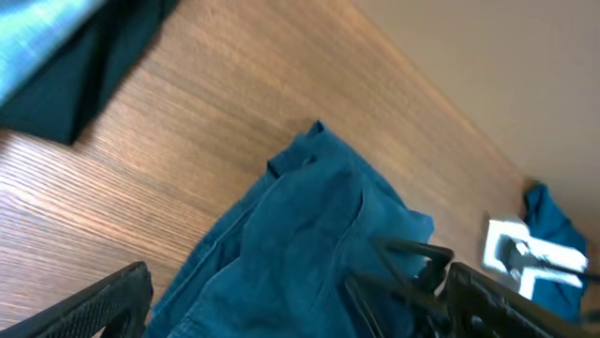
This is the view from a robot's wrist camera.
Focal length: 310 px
Prompt: Horizontal direction for moving the garment at 97,38 to the navy cloth at 255,286? (left/right)
Options: left | right
Response: right

Prompt: To put the garment at 97,38 at the navy cloth at 255,286, which way in the frame must it move? Answer with up or down.
Options: down | up
Response: down

